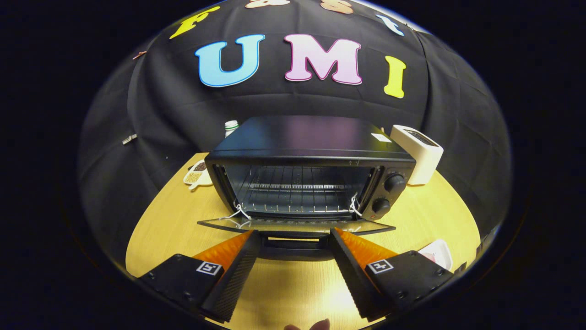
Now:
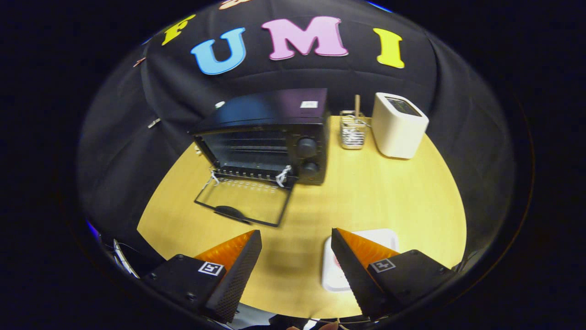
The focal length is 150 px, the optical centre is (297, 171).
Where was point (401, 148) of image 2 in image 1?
[423, 176]
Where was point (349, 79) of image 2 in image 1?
[357, 110]
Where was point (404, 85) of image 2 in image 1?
[401, 115]
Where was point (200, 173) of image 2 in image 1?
[202, 214]
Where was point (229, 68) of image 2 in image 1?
[234, 82]
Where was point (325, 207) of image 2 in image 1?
[390, 240]
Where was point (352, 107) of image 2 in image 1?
hidden
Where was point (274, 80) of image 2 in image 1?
[283, 105]
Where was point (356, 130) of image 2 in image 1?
hidden
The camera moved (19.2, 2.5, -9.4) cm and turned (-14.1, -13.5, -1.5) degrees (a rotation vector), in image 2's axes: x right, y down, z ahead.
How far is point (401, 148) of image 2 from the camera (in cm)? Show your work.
Same point in image 1: (423, 176)
Lens distortion: too large to triangulate
Depth ~ 34.3 cm
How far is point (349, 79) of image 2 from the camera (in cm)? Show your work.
Same point in image 1: (357, 110)
Lens distortion: too large to triangulate
Depth ~ 55.5 cm
